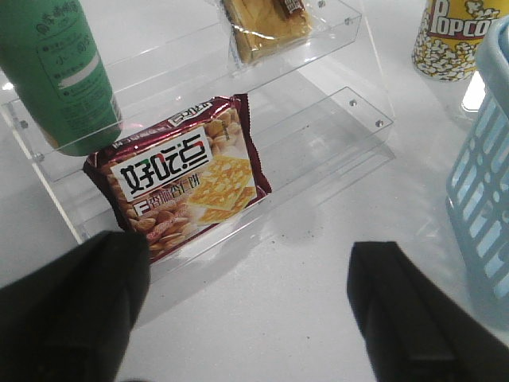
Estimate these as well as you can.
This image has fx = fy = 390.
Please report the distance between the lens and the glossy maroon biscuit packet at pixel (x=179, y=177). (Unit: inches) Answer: 13.0 inches
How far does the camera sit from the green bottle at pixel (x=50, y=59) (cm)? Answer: 26.0 centimeters
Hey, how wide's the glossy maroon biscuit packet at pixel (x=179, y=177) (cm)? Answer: 13.4 centimeters
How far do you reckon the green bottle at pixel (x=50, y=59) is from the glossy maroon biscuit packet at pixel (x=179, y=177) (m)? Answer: 0.127 meters
